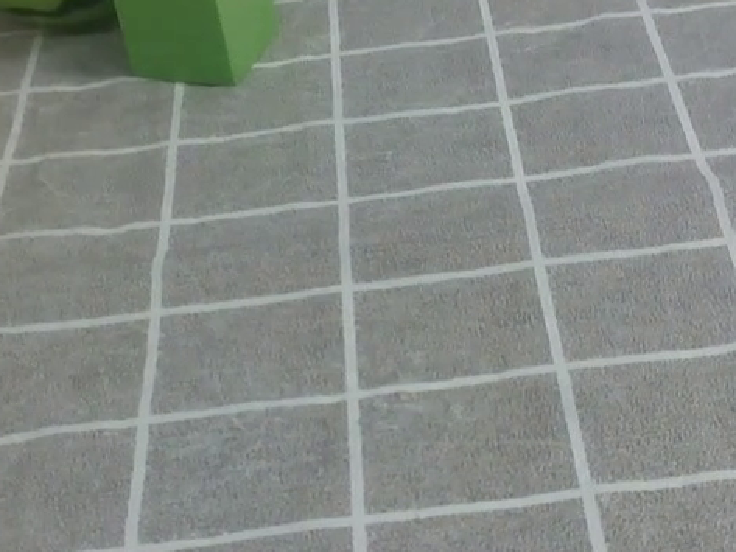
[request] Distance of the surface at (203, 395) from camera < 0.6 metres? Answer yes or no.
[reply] yes
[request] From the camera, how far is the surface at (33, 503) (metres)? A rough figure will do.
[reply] around 0.31 metres
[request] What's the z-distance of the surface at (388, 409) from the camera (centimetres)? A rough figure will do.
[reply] around 32 centimetres
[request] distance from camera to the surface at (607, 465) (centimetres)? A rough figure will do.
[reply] around 30 centimetres
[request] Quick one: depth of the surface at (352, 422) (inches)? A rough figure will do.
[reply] around 12 inches
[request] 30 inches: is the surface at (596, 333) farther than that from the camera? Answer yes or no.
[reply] no
